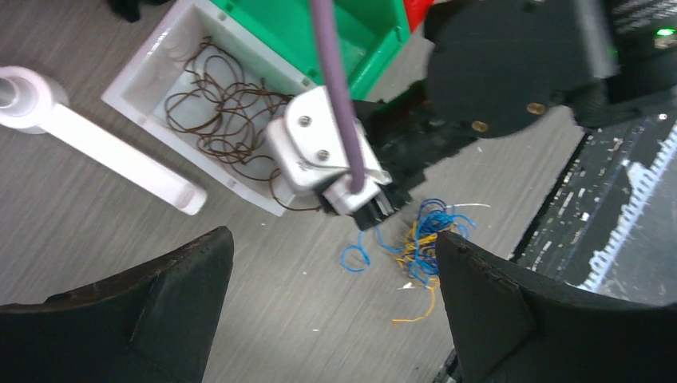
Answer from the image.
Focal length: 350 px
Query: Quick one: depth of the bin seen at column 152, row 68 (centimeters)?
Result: 29.8 cm
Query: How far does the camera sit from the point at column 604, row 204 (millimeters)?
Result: 465 mm
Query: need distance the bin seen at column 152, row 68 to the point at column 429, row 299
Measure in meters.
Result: 0.387 m
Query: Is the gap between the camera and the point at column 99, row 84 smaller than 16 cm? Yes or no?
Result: no
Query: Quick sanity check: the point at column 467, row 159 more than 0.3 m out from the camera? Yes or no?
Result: yes
